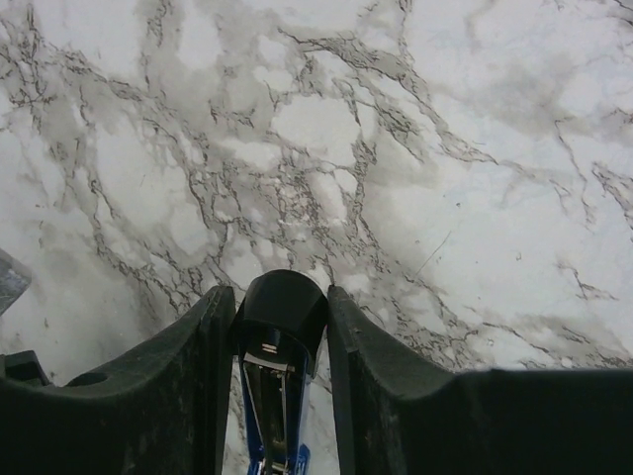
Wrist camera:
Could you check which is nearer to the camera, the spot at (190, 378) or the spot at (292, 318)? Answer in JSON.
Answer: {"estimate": "spot at (190, 378)"}
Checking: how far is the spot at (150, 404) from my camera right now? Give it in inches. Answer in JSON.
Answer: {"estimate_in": 2.4}
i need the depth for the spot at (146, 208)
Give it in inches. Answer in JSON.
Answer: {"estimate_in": 10.7}
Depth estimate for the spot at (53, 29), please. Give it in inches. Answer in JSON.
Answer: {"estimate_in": 11.6}
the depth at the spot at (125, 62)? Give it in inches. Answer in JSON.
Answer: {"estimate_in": 11.3}
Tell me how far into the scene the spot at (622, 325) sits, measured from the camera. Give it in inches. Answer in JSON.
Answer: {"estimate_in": 9.2}
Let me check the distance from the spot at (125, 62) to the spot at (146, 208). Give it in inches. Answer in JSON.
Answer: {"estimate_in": 4.1}
